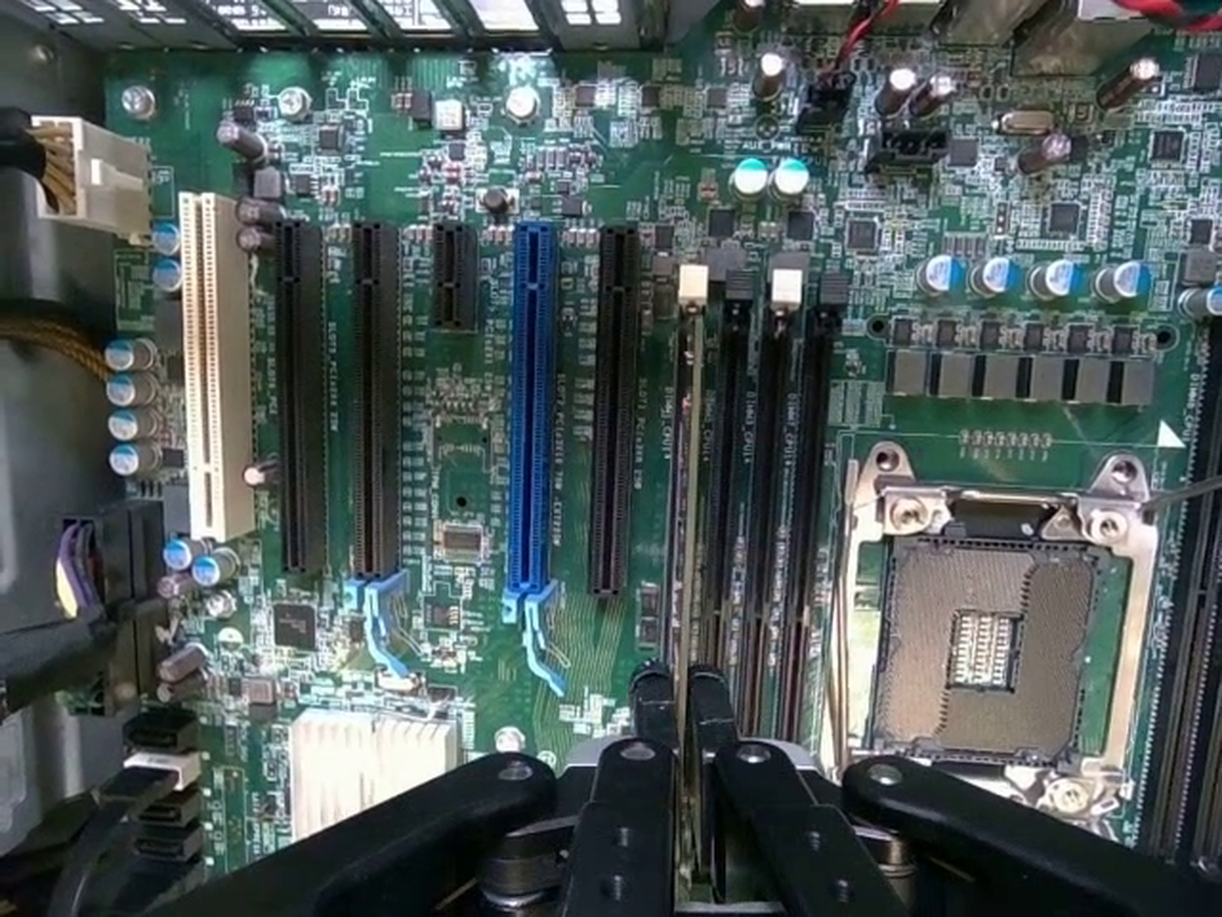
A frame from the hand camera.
Q1. in this photo, which way does the motherboard seen at [461, 497] have to slide to end up at the empty processor socket: right or left? Format: JSON
A1. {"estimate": "right"}

Q2. When the ram is moved to the motherboard seen at [461, 497], does it go right or left in the photo? Format: JSON
A2. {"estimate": "left"}

Q3. If the gripper fingers can only open to 10 cm, is the empty processor socket too wide to fit between them? Format: JSON
A3. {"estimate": false}

Q4. Judging by the image, which way, down or up, should the empty processor socket go to reach the ram? Format: JSON
A4. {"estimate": "up"}

